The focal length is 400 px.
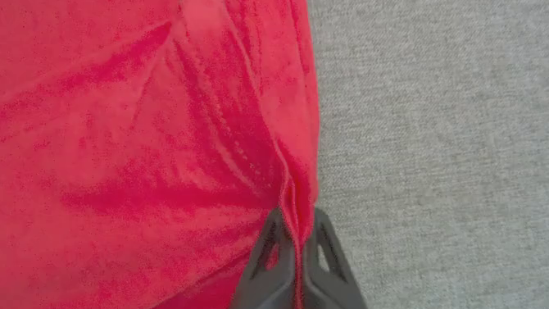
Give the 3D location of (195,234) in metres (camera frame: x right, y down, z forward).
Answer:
(-0.026, 0.027, 0.134)

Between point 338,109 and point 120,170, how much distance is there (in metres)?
0.08

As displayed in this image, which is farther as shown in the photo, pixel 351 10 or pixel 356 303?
pixel 351 10

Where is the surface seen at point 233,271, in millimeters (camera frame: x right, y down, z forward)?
(-13, 38, 128)

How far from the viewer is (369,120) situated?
14.2 centimetres

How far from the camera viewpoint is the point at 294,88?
137 millimetres

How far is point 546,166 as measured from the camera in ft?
0.45

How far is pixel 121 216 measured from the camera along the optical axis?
0.14m

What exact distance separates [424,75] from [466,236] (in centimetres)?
5.8

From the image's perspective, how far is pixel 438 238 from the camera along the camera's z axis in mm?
134

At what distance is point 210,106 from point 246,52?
0.03m

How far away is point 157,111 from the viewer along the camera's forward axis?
137 mm

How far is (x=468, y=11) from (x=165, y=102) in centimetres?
11.4

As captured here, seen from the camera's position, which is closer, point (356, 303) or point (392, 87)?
point (356, 303)

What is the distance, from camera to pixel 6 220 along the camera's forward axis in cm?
13.9

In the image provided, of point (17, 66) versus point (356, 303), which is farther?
point (17, 66)

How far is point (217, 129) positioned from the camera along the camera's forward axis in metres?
0.13

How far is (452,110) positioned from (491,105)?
0.01m

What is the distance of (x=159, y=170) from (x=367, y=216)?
7.1cm

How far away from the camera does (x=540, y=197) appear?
0.14m

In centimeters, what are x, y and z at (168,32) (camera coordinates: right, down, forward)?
(-3.7, -4.2, 14.4)
